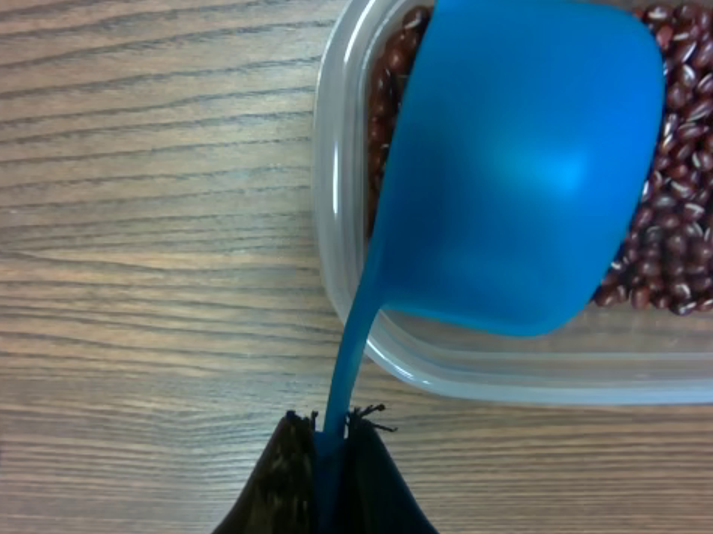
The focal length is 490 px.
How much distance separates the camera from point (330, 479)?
0.238ft

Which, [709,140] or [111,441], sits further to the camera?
[111,441]

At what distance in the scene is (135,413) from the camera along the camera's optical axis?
212 millimetres

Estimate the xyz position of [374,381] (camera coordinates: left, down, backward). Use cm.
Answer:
(-0.8, 4.9, -20.9)

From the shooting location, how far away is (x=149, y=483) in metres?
0.22

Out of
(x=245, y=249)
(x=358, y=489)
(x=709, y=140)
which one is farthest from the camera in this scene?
(x=245, y=249)

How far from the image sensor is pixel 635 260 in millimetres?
165

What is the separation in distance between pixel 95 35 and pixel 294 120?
76mm

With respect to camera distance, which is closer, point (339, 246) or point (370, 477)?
point (370, 477)

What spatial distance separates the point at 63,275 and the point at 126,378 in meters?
0.05

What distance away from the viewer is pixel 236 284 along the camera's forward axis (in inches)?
7.69

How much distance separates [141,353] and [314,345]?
0.07 meters

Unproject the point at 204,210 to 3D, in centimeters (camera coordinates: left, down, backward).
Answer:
(5.9, -2.2, -18.6)

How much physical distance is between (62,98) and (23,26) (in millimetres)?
26

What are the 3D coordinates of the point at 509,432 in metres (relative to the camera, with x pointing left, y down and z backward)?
(-0.068, 0.074, -0.218)

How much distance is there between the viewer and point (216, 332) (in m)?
0.20

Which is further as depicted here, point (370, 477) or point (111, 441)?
point (111, 441)

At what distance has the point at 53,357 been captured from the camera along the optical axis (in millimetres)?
203

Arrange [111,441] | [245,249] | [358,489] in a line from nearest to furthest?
1. [358,489]
2. [245,249]
3. [111,441]

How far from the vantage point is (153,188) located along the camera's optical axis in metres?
0.18

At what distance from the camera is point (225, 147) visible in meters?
0.18

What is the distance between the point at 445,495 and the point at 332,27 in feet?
0.67

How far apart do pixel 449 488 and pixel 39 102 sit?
234 mm
